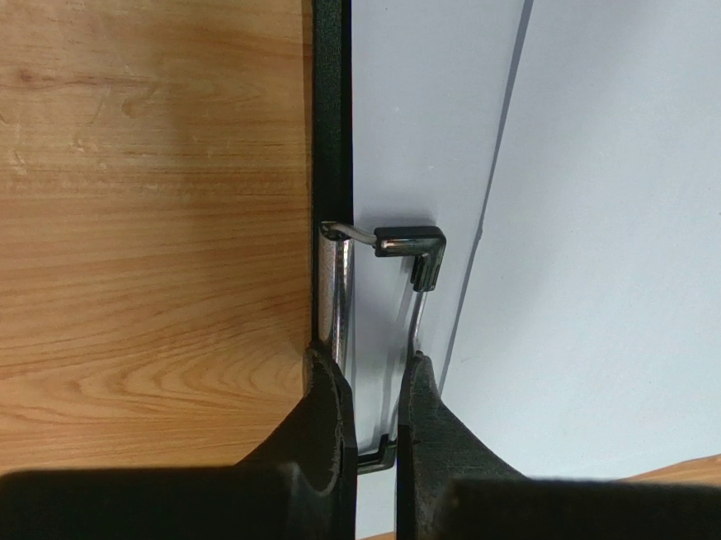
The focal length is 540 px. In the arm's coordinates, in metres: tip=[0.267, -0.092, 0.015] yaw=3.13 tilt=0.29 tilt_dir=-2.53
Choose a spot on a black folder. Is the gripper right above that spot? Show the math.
Black folder: at (332, 110)
Spot straight below the gripper: (373, 345)
Offset right in the image ~ -0.009 m
Offset up in the image ~ 0.071 m
Image right, in the arm's axes = (cos(yaw), sin(yaw)) = (cos(3.13), sin(3.13)) = (-1.000, 0.012)
Image up, in the arm's axes = (-sin(yaw), cos(yaw)) = (-0.012, -1.000)
Move = offset right * image right + offset up * image up = -0.009 * (-1.000, 0.012) + 0.071 * (-0.012, -1.000) = (0.008, -0.071) m
New position = tip + move = (0.267, -0.092) + (0.008, -0.071) = (0.275, -0.163) m
Length of the move = sqrt(0.008**2 + (-0.071)**2) = 0.071 m
Lined up (within 0.02 m)? 0.071 >= 0.02, so no
